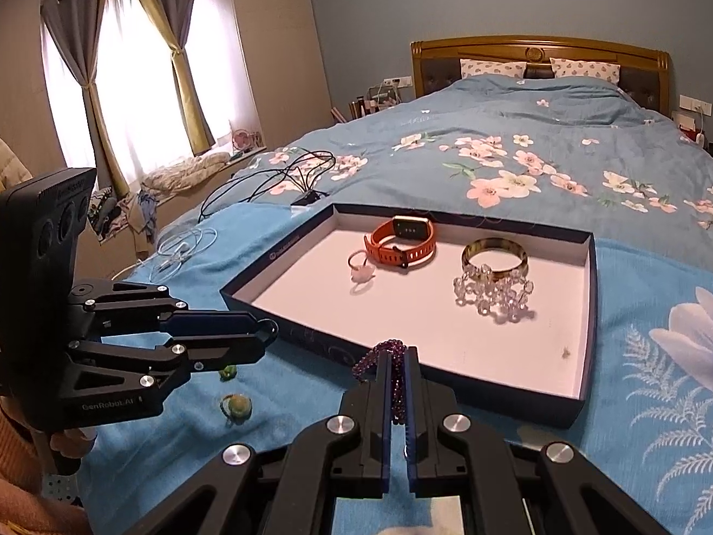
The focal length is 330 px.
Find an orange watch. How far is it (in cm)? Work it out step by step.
Position in the image: (399, 227)
Endpoints: (371, 258), (433, 225)
Size in the image = √((433 − 371)² + (258 − 225)²) = 70 px
Physical size ≈ 7.1 cm
Distance = focal length × physical size ÷ size in the image = 330 × 7.1 ÷ 70 = 33.5 cm
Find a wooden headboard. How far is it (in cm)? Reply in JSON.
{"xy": [436, 58], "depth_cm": 196.6}
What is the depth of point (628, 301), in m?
0.23
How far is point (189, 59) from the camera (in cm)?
177.1
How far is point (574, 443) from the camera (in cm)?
15.3
